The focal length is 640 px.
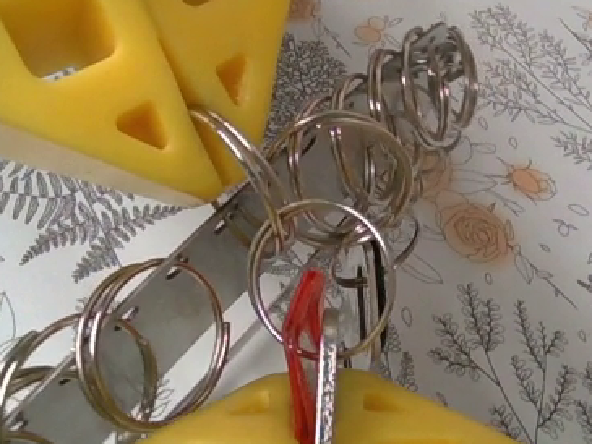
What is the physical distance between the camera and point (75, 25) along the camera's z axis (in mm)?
76

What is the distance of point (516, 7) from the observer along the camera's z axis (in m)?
0.329

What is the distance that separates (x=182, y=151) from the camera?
7.7 cm

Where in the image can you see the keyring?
(154, 303)

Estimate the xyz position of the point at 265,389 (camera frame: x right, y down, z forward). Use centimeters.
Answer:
(-0.4, 2.2, 8.6)

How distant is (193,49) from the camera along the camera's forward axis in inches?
2.92

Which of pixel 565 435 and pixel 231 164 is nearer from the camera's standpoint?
pixel 231 164

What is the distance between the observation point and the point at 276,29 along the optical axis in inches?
3.14

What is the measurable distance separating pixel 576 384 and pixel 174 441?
183mm

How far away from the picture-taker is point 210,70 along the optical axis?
0.250ft

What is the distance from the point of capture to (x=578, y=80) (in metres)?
0.303

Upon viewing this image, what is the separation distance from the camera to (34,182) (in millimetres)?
234

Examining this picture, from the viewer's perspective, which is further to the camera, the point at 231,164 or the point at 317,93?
the point at 317,93

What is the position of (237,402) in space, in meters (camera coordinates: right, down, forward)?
(-0.007, 0.023, 0.083)

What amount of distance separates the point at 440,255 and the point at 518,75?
4.57 inches

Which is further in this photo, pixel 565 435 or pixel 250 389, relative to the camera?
pixel 565 435

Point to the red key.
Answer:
[304,337]

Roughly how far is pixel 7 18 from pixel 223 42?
0.079ft

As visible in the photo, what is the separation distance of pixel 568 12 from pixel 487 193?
14.6cm
